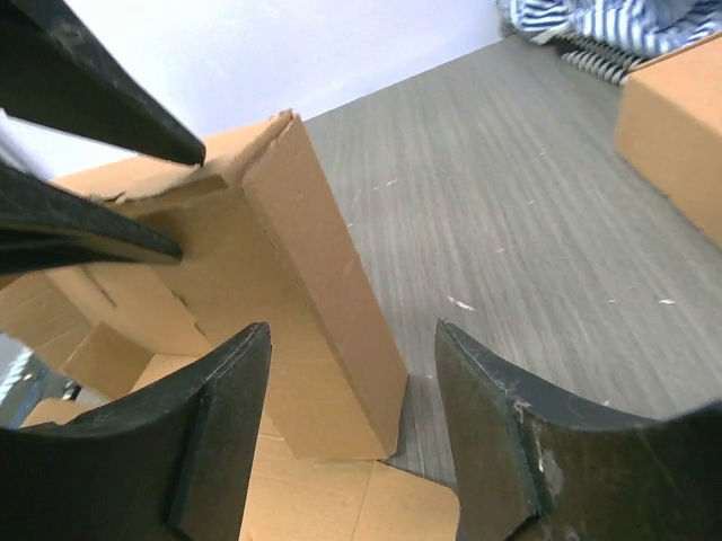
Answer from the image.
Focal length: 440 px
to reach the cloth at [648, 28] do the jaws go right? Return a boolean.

true

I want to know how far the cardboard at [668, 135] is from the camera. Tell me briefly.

Its depth is about 0.289 m.

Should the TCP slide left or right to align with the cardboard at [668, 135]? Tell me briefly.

Looks like right.

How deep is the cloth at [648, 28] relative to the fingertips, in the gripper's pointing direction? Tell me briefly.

Approximately 0.323 m.

